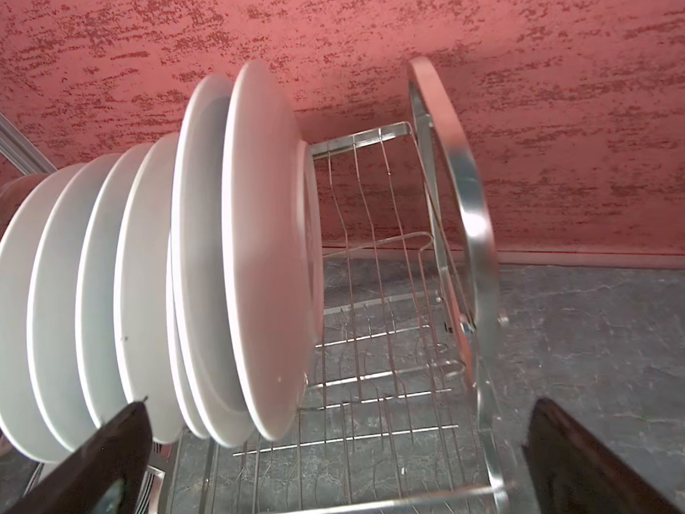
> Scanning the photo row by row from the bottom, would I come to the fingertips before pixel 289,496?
no
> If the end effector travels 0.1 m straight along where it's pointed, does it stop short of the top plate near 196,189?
no
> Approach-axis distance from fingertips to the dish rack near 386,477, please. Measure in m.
0.215 m
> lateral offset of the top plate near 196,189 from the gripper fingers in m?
left 0.059 m
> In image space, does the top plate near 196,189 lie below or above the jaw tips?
above
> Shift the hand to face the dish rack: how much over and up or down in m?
right 0.063 m, down 0.381 m
